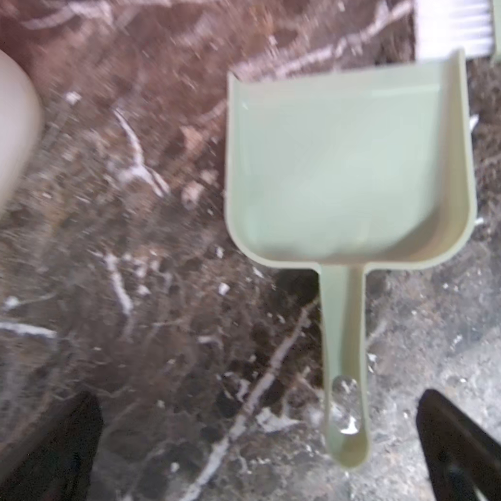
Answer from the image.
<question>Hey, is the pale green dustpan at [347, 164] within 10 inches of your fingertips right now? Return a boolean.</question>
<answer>True</answer>
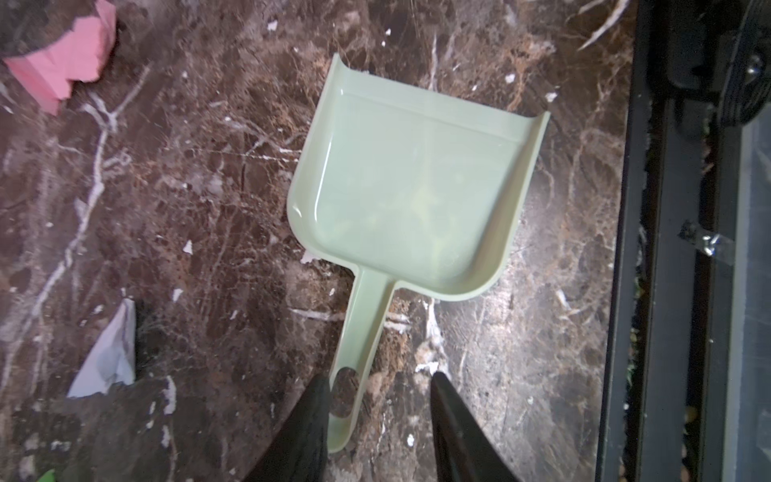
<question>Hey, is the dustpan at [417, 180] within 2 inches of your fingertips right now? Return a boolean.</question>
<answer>False</answer>
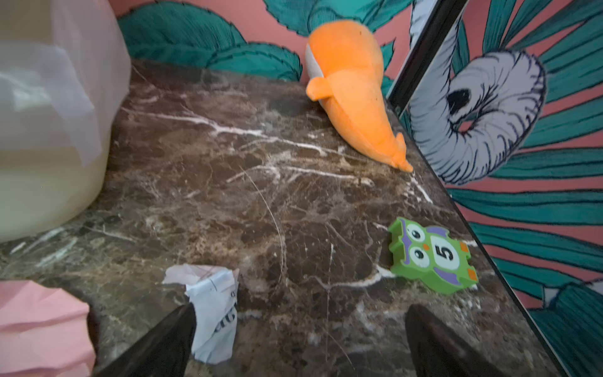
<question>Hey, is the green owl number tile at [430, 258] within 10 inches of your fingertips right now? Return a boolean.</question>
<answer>True</answer>
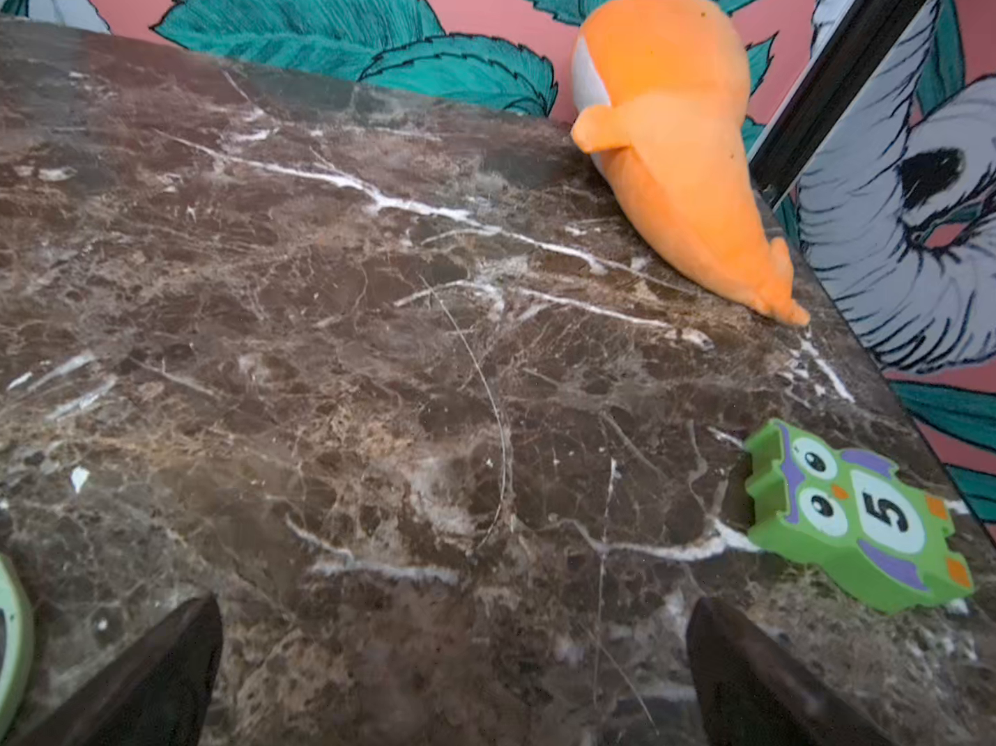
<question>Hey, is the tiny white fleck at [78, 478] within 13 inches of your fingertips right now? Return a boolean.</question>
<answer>True</answer>
